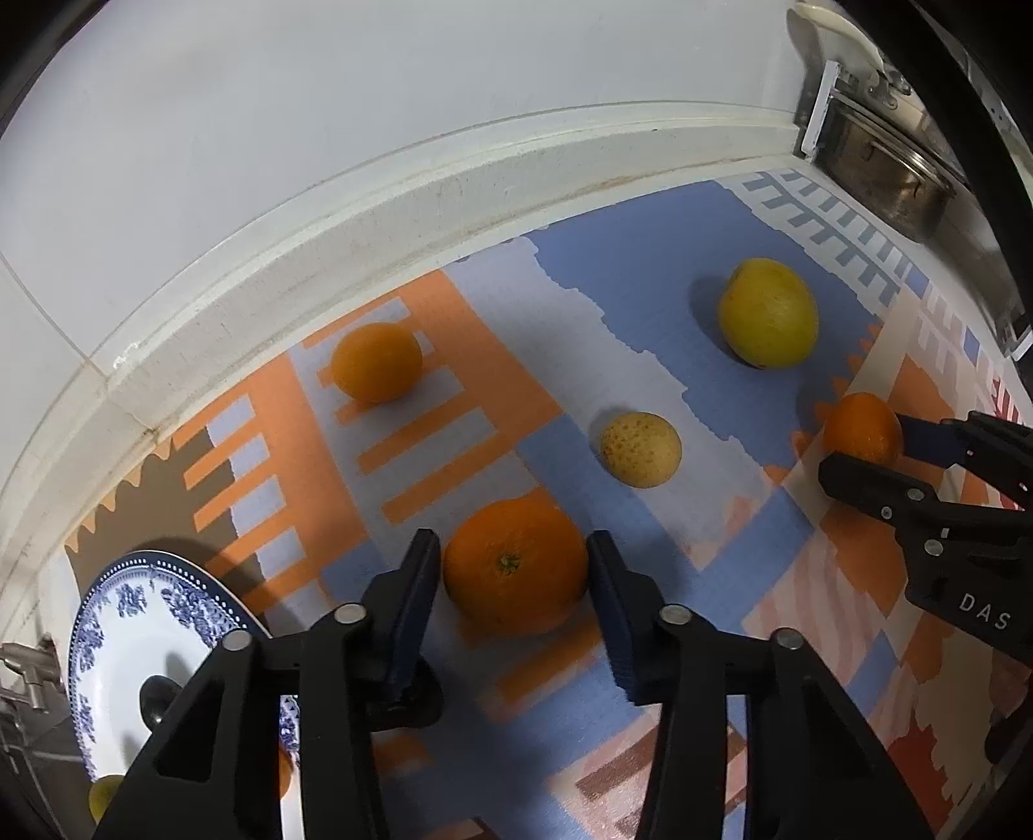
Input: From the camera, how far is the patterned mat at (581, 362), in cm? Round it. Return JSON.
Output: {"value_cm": 16}
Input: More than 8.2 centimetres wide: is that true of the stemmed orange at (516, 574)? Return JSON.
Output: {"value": false}
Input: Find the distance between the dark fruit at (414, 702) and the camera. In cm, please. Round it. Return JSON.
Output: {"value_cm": 9}
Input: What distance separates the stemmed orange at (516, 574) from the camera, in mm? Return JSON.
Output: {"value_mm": 94}
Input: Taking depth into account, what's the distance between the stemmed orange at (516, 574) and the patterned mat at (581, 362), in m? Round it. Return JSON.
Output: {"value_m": 0.10}
